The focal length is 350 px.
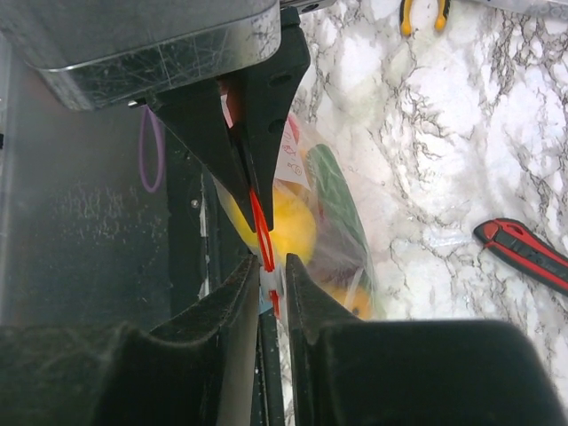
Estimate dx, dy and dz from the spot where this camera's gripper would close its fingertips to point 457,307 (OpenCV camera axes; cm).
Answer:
(18.6, 7.8, 21.5)

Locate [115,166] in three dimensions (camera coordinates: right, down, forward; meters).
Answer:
(-0.276, -0.078, 0.560)

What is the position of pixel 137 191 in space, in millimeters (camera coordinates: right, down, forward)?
(-230, -36, 535)

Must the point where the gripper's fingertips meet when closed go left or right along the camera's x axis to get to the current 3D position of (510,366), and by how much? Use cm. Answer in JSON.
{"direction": "right", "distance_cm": 2.6}

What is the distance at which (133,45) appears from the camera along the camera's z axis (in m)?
0.082

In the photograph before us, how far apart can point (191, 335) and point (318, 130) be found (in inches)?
16.25

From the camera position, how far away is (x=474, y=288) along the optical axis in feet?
1.186

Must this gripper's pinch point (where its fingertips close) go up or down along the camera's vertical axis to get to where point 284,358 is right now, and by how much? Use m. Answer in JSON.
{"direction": "down", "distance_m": 0.153}

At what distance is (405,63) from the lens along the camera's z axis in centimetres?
42.9

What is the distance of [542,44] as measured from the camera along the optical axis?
1.247 ft

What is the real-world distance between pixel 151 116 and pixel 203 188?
16.4 centimetres

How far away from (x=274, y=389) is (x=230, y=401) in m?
0.383

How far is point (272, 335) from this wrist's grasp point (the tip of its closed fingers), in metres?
0.310

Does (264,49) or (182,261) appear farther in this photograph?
(182,261)

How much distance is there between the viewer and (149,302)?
0.493 meters

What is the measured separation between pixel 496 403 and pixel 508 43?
0.482 m

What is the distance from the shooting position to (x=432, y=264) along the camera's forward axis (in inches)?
14.93

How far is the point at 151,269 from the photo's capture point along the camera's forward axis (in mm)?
502

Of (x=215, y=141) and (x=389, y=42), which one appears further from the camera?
(x=389, y=42)

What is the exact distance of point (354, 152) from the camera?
432 millimetres

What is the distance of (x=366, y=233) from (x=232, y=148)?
0.945 feet

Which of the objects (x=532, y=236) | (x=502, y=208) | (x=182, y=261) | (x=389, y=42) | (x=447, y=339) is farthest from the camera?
(x=182, y=261)

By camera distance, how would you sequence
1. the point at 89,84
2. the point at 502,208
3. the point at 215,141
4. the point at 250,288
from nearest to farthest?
the point at 89,84
the point at 250,288
the point at 215,141
the point at 502,208

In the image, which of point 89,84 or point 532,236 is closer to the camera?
point 89,84

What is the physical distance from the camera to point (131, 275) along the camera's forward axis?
0.512 m

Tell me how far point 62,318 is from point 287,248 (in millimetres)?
459

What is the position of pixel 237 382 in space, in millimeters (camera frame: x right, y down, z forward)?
(-12, 40, 82)
